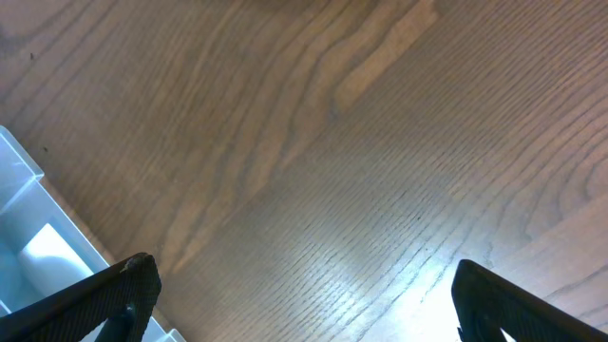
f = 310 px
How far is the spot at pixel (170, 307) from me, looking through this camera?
Close to 0.310 m.
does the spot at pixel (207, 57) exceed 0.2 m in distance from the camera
Yep
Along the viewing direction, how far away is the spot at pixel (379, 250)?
About 0.264 m.
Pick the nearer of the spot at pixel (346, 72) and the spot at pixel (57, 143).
Pretty sure it's the spot at pixel (346, 72).
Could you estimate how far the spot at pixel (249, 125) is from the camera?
It's about 0.261 m away.
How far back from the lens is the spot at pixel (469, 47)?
Looks like 0.224 m.
